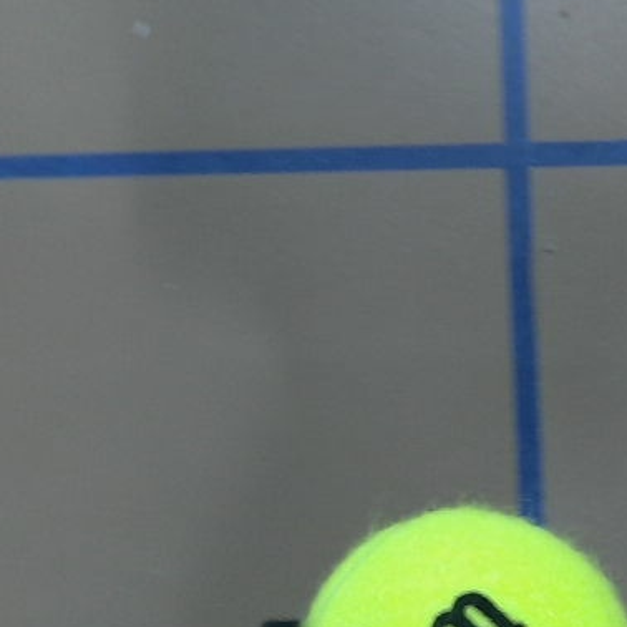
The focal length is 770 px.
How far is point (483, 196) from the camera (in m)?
0.281
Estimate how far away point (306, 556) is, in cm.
27.7
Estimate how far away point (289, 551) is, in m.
0.277
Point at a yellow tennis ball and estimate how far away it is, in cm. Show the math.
Position in the image: (458, 571)
Edges: (334, 571), (599, 571)
Span in the image = 599 - 334 = 265 px
Physical span ≈ 4.8 cm
Depth = focal length × physical span / span in the image = 770 × 4.8 / 265 = 13.9 cm
